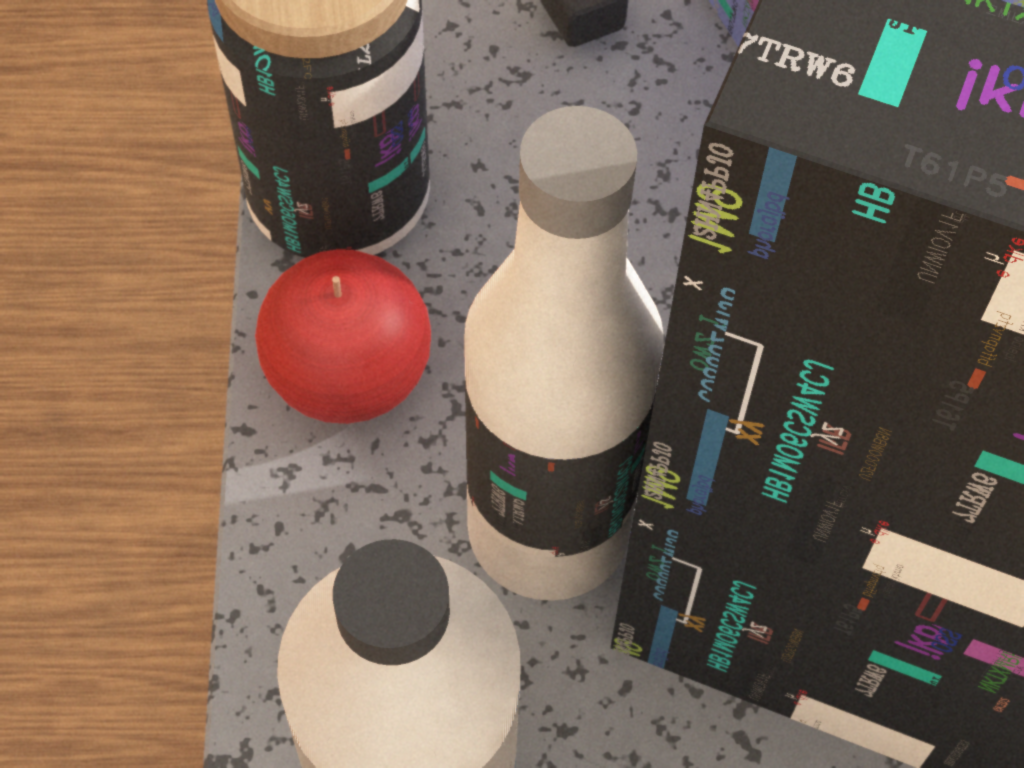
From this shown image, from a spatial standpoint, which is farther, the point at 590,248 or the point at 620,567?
the point at 620,567

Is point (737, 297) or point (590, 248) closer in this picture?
point (737, 297)

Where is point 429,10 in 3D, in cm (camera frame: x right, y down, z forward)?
(-3.6, -16.2, 77.6)

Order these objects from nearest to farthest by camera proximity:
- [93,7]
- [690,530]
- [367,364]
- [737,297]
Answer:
[737,297], [690,530], [367,364], [93,7]

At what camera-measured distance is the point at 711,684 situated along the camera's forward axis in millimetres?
628

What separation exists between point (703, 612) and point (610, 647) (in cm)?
6.7

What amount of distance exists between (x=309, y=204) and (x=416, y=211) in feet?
0.175

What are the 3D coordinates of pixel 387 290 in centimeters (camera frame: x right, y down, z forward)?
(-4.5, -3.4, 64.3)

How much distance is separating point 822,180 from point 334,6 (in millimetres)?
272

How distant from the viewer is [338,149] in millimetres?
643

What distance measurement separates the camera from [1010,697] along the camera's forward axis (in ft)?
1.774

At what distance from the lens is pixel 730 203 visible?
38.7cm

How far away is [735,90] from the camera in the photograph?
0.371 meters

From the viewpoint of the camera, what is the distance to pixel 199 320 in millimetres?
1679

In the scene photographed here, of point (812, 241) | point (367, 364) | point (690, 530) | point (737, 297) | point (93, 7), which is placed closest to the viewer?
point (812, 241)

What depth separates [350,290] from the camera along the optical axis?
63.8 cm

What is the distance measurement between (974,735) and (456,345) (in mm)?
245

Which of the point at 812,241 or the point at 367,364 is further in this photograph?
the point at 367,364

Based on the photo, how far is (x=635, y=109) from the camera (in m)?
0.753

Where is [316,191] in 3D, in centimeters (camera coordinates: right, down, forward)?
(-7.2, -7.1, 66.5)

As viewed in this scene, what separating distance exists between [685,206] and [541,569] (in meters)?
0.184

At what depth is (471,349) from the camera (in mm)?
533
